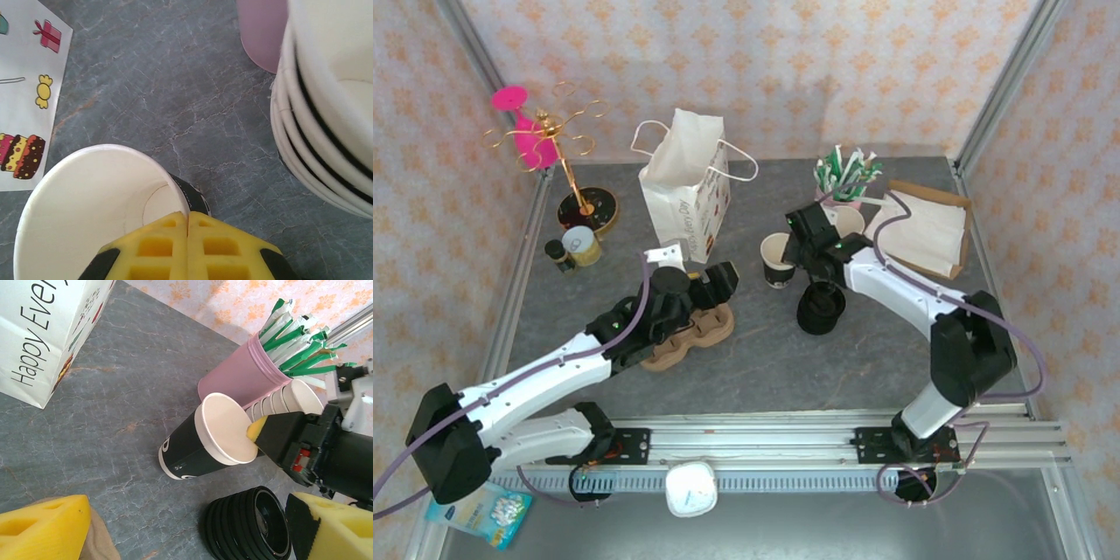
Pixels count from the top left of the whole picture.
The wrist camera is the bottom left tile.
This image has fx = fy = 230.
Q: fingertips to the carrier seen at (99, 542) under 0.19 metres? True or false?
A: True
